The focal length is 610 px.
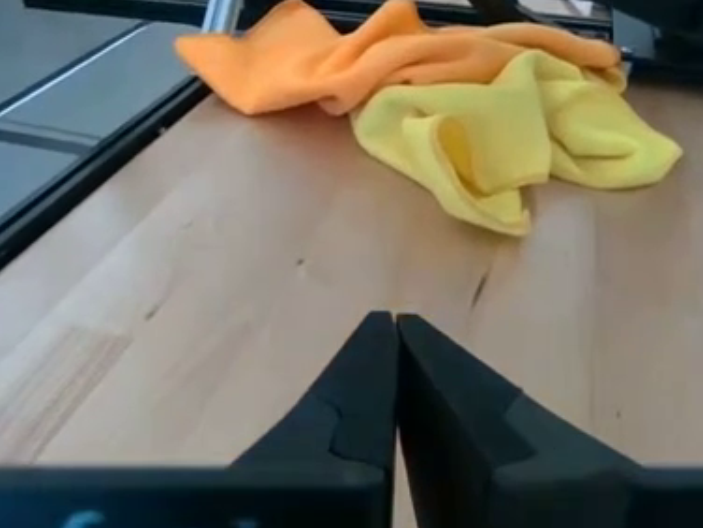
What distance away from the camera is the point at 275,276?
30.2 cm

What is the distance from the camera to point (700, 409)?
0.239m

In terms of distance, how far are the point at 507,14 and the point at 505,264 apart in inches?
10.79

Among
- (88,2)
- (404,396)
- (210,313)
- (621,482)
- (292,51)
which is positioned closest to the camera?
(621,482)

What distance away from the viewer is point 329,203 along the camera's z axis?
0.349 metres

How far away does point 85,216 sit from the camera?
0.344 meters

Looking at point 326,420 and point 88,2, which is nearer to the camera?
point 326,420

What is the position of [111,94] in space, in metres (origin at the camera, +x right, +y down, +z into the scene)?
(-0.918, -0.647, 2.285)

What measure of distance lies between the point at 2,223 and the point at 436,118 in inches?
9.56

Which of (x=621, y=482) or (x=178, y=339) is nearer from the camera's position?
(x=621, y=482)

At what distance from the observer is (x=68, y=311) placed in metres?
0.284

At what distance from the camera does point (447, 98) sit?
1.144 ft

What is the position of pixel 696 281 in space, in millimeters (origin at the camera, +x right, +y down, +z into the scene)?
(167, 8, 295)

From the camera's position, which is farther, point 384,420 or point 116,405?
point 116,405

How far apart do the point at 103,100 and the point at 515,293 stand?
7.480 ft

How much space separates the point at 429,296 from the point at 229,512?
0.256 m

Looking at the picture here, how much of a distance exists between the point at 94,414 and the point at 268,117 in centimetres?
25.8

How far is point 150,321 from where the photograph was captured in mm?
279

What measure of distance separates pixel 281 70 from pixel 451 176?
7.09 inches

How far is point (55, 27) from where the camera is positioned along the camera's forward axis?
2.842 meters

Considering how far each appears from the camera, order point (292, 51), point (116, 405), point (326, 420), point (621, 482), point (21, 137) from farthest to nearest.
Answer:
point (21, 137), point (292, 51), point (116, 405), point (326, 420), point (621, 482)

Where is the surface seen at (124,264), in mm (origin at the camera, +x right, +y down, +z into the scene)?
(-116, 0, 310)

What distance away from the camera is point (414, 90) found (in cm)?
36.1
